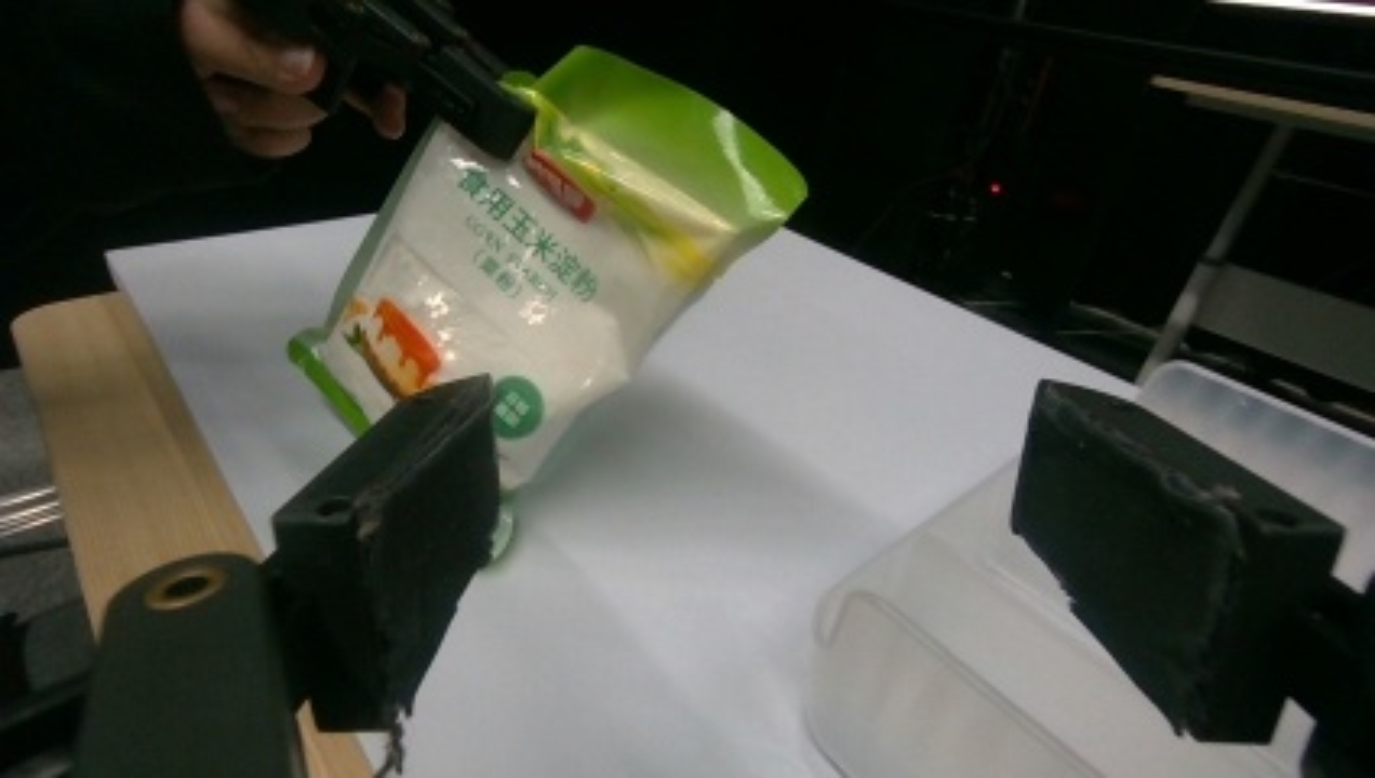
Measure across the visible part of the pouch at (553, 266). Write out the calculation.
Physical size: about 12.7 cm
Opposite edges: (426, 140), (645, 357)
Size in the image = sqrt((645 - 426)^2 + (357 - 140)^2) = 308 px
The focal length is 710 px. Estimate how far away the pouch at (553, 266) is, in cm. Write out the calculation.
Depth = focal length * physical size / size in the image = 710 * 12.7 / 308 = 29.3 cm
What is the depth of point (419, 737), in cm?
23.6
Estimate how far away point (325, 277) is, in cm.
50.6
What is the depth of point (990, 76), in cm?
195.6
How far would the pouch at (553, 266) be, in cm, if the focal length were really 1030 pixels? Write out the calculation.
Depth = focal length * physical size / size in the image = 1030 * 12.7 / 308 = 42.5 cm
